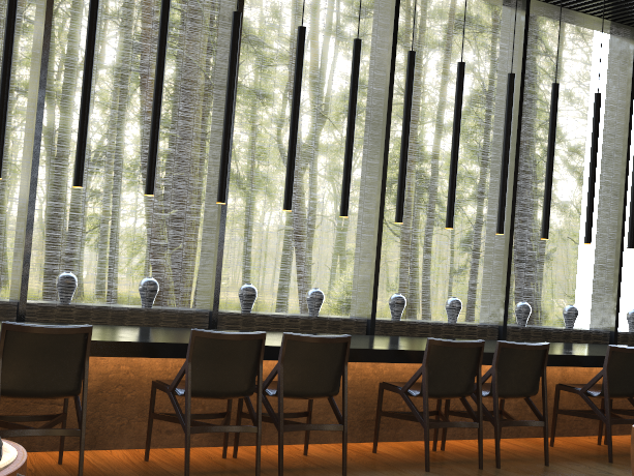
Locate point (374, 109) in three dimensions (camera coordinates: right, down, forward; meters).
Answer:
(0.51, -1.13, 8.02)

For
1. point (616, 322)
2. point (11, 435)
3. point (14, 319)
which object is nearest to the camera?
point (11, 435)

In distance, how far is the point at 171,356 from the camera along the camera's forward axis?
5410 millimetres

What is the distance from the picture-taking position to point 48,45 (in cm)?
653

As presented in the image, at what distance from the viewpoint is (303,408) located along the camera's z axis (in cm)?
626

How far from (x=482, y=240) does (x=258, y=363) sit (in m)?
3.95

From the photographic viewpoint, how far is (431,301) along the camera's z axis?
836 cm

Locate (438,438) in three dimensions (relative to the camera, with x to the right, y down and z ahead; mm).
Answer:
(897, 1486, 6834)

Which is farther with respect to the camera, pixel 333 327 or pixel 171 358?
pixel 333 327

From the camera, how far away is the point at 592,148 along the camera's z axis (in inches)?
301

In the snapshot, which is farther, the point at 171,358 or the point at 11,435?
the point at 171,358

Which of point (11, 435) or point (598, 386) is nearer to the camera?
point (11, 435)

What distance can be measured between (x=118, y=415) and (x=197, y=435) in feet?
1.80

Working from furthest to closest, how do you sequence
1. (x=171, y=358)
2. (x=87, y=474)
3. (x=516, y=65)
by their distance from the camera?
(x=516, y=65) > (x=171, y=358) > (x=87, y=474)

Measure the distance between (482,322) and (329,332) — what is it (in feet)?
6.21

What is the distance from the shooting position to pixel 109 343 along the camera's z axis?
17.1 feet

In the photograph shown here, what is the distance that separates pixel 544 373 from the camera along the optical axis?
20.7ft

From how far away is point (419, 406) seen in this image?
6.75m

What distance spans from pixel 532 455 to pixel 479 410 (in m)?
0.84

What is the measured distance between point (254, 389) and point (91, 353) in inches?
39.4

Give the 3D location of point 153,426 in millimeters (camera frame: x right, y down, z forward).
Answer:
(-1024, 1181, 5716)

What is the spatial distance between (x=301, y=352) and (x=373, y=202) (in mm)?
2918

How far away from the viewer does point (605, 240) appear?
31.0 feet
